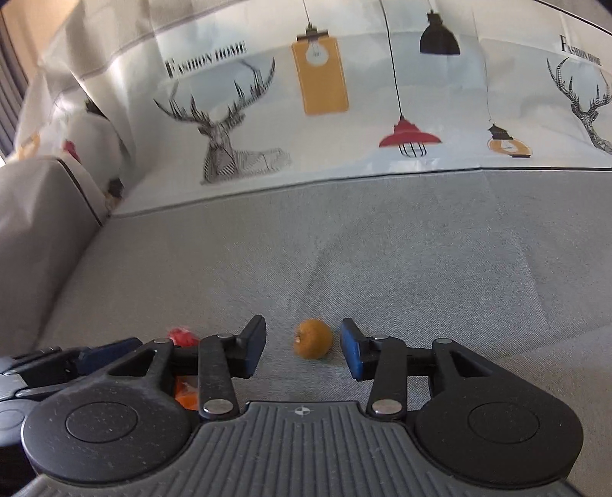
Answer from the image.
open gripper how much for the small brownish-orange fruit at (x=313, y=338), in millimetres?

The small brownish-orange fruit at (x=313, y=338): about 27 millimetres.

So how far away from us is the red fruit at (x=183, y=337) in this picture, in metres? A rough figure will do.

About 0.19 metres from the camera.

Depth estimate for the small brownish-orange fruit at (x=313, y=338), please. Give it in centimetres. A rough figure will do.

18 centimetres or so.

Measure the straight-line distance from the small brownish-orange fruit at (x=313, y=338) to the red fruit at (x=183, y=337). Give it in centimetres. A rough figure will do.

I get 9 centimetres.

